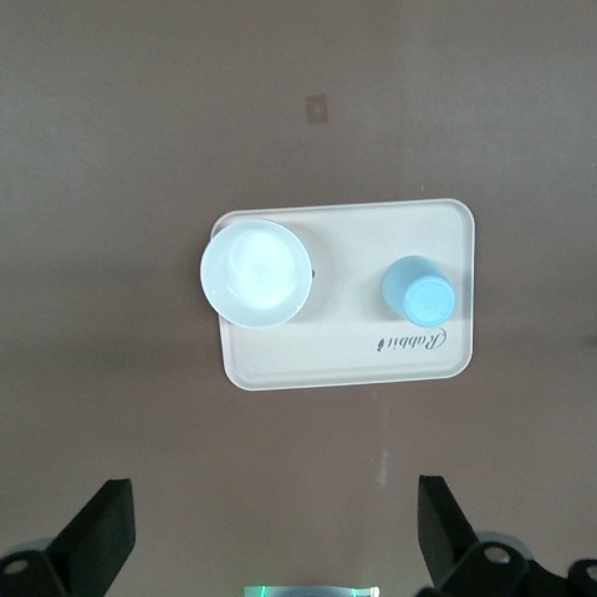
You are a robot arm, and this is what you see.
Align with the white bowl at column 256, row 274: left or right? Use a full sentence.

The side of the gripper that the white bowl at column 256, row 274 is on is the left.

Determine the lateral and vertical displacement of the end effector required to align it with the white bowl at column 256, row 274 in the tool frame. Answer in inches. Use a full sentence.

To center the white bowl at column 256, row 274 on the tool axis, the gripper moves 2.0 inches to the left and 2.4 inches up.

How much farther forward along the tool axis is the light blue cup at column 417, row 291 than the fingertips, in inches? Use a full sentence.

Looking down the gripper's axis, the fingertips are behind the light blue cup at column 417, row 291 by 13.2 inches.

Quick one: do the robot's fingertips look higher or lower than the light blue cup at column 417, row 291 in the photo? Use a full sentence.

In the photo, the robot's fingertips appear lower than the light blue cup at column 417, row 291.

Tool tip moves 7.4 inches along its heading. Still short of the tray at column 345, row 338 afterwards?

Yes.

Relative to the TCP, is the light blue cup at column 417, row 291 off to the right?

Yes.

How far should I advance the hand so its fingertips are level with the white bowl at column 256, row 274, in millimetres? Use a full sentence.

To be level with the white bowl at column 256, row 274, the gripper must still advance 396 millimetres.

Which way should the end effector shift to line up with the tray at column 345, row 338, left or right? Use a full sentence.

Compared with the jaws, the tray at column 345, row 338 is off to the right.

